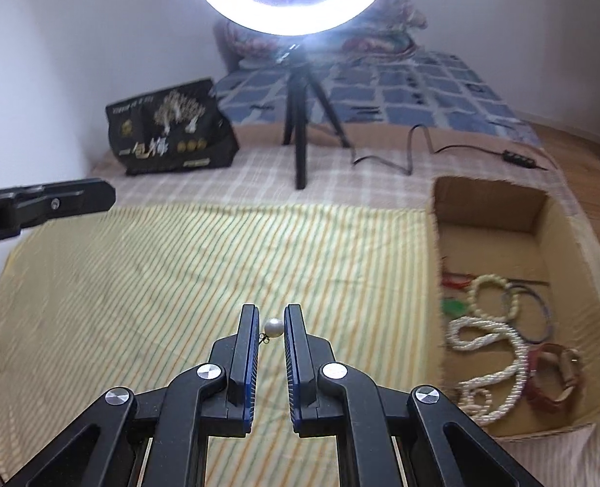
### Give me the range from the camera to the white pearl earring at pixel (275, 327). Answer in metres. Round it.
0.12

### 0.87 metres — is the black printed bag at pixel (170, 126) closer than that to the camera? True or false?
True

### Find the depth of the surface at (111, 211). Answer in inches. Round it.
16

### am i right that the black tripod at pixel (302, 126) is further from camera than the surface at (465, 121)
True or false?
False

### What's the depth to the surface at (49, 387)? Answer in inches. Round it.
9

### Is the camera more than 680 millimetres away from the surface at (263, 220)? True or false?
False

